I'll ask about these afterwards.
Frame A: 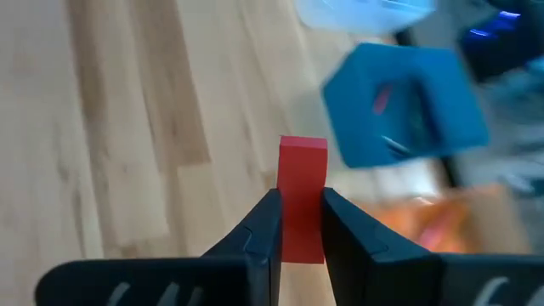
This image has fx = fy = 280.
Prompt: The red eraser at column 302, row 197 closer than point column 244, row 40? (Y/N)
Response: Y

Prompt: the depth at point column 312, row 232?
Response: 10.2 cm

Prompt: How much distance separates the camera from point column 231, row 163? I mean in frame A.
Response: 24.9 cm

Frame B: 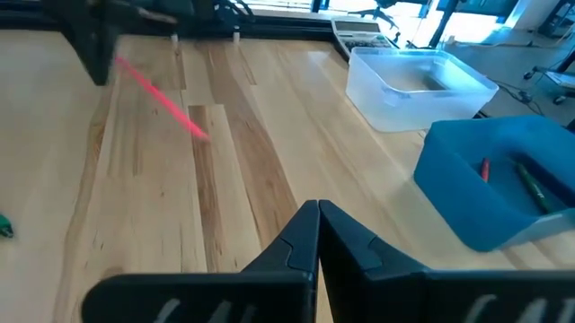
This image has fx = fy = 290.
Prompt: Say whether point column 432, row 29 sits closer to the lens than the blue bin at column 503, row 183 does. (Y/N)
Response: N

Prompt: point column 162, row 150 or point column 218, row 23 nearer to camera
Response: point column 162, row 150

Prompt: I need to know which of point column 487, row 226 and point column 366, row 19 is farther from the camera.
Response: point column 366, row 19

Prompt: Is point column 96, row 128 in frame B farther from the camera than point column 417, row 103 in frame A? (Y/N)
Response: N

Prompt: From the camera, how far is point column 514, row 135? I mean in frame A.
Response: 245.5 cm

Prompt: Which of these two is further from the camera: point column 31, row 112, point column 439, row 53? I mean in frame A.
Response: point column 439, row 53

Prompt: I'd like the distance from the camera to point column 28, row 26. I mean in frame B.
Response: 44.0 cm

